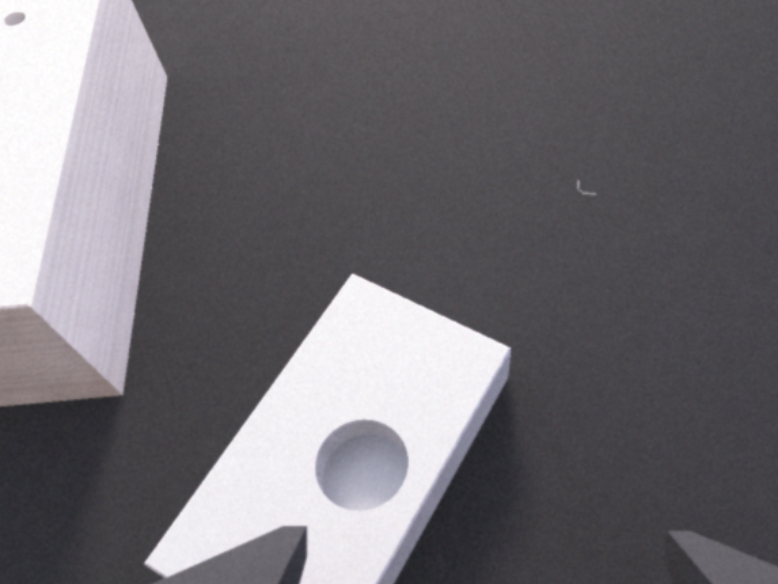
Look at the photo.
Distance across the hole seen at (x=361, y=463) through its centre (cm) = 2.1
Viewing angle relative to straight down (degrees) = 31
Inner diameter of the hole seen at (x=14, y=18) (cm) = 0.6
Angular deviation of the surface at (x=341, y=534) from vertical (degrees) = 90
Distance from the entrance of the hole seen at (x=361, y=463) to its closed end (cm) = 1.0
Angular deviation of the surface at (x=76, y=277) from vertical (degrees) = 0
